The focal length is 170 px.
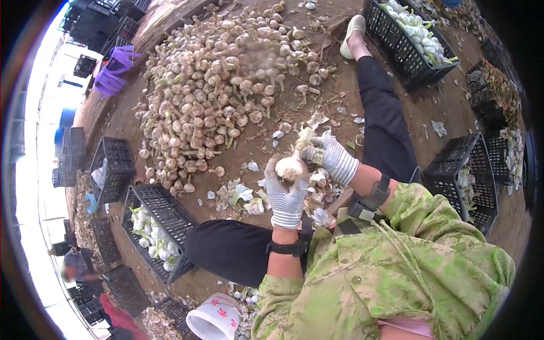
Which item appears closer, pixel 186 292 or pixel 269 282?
pixel 269 282

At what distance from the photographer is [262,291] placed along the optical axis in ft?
0.994

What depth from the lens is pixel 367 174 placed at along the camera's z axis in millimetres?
281

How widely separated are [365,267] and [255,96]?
2.327 ft

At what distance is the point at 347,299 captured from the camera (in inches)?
5.85

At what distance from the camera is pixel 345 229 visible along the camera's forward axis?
341mm

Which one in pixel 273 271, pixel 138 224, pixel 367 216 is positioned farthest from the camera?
pixel 138 224

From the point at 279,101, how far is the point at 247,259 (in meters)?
0.596

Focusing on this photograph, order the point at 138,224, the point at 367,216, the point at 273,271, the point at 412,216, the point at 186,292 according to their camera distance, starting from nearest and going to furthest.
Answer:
the point at 412,216, the point at 367,216, the point at 273,271, the point at 138,224, the point at 186,292

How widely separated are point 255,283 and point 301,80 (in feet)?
2.399

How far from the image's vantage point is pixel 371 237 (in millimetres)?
259

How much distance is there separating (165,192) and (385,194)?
941 millimetres

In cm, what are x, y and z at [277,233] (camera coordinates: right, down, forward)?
(1.2, 12.5, 34.5)

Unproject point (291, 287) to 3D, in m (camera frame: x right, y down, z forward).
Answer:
(0.041, 0.234, 0.299)

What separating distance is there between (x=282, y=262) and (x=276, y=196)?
139 millimetres

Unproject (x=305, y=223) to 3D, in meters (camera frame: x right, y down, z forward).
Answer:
(0.105, 0.155, 0.508)

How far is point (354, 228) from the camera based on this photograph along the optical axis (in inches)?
13.23

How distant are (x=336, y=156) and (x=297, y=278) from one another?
26.1 cm

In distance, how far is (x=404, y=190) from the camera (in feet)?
0.826

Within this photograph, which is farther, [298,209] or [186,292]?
[186,292]

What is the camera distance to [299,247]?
34.1 centimetres

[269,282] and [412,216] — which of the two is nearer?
[412,216]

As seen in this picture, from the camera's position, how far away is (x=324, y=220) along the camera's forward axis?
606mm
